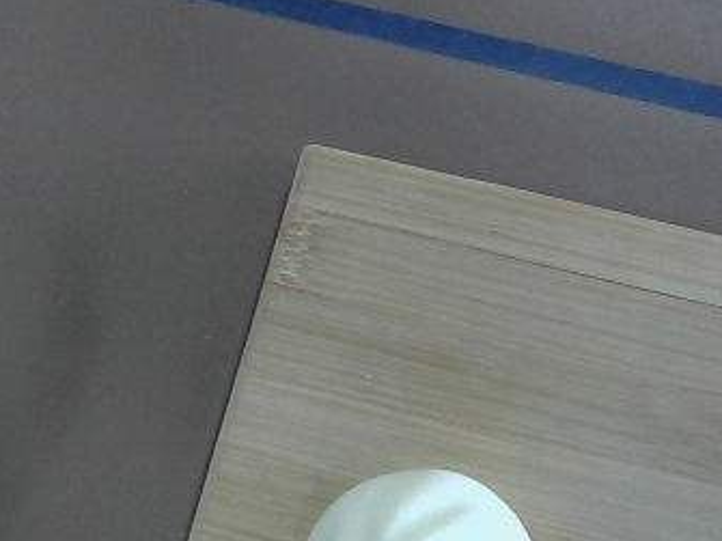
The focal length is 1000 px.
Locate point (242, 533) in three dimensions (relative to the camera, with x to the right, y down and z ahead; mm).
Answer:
(-31, 69, 267)

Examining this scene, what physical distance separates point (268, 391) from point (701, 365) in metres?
0.12

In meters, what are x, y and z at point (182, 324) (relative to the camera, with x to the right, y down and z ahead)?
(-0.052, 0.016, 0.293)

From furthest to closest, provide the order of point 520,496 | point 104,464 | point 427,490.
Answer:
1. point 104,464
2. point 520,496
3. point 427,490

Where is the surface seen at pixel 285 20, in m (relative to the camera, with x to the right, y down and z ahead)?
(-0.023, -0.078, 0.308)

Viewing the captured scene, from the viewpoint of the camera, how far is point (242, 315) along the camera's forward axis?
0.958ft

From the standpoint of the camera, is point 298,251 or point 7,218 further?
point 7,218

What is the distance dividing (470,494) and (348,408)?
4.5cm

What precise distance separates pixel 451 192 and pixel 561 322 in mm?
47

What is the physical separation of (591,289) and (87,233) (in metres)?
0.15

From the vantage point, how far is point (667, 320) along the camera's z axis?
269 millimetres

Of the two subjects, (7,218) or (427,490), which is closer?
(427,490)

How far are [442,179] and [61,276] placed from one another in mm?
117

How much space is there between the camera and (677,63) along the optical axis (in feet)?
0.97

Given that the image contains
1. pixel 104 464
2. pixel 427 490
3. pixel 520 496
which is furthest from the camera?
pixel 104 464

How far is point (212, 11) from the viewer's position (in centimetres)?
31.0

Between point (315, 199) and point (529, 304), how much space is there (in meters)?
0.07

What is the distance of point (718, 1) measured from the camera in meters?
0.30

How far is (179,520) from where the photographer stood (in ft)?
0.93

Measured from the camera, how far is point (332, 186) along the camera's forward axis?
0.926 feet

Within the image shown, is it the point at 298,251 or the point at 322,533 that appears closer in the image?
the point at 322,533

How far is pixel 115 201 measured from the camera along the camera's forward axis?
0.30 m

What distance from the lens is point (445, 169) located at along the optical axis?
0.970 feet
